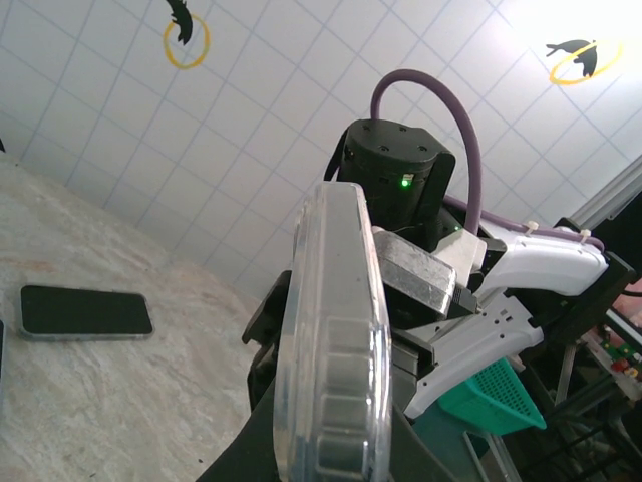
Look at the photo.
distance camera the spot at (142, 194)
I need it in centimetres. Use a full sentence.
Answer:
From where the picture was taken, the spot at (142, 194) is about 71.2 centimetres away.
Which is the closer of the two, the spot at (247, 434) or the spot at (227, 159)? Use a full sentence.
Answer:
Between the spot at (247, 434) and the spot at (227, 159), the one that comes first in depth is the spot at (247, 434).
Less than 64 centimetres between the lens and the spot at (570, 265)? True or false?
Answer:
True
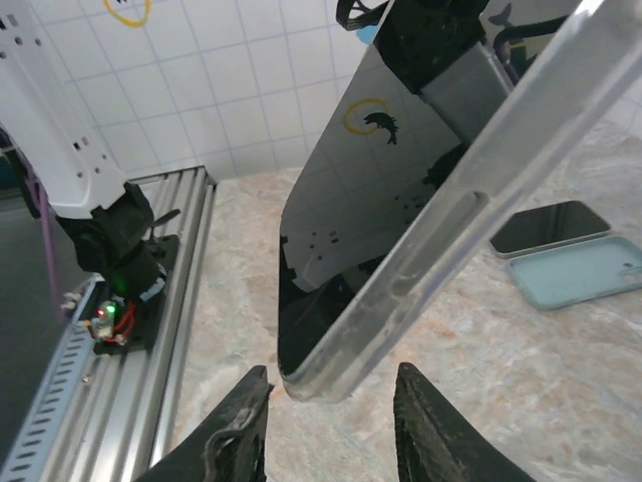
distance camera the spot at (320, 116)
I need it in centimetres. Use a full sentence.
Answer:
From where the picture was taken, the spot at (320, 116) is about 72.4 centimetres away.
Which is the closer of the two, the spot at (86, 43) or the spot at (531, 265)? Use a full sentence.
Answer:
Between the spot at (86, 43) and the spot at (531, 265), the one that comes first in depth is the spot at (531, 265).
Less than 70 centimetres between the lens and the spot at (582, 407)? True or false?
Answer:
True
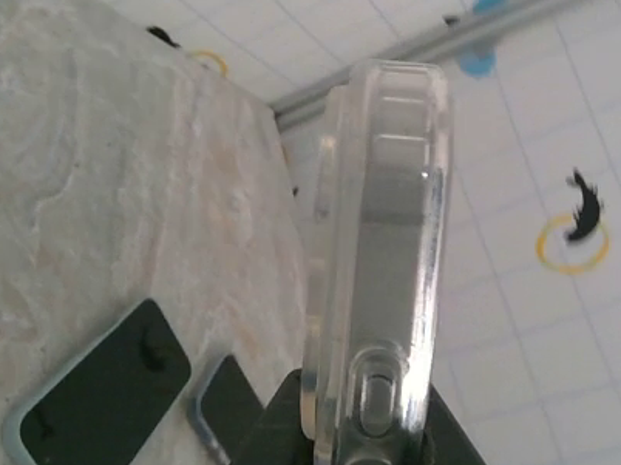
distance camera the spot at (413, 73)
I need it in centimetres. Use a full sentence.
Answer:
From where the picture was taken, the spot at (413, 73) is about 7.1 centimetres away.
Which is the closer of the two, the spot at (488, 164) or the spot at (427, 428)? Use a full sentence.
Answer:
Between the spot at (488, 164) and the spot at (427, 428), the one that comes first in depth is the spot at (427, 428).
Less than 93 centimetres between the lens and the spot at (186, 27)? True or false?
Answer:
True
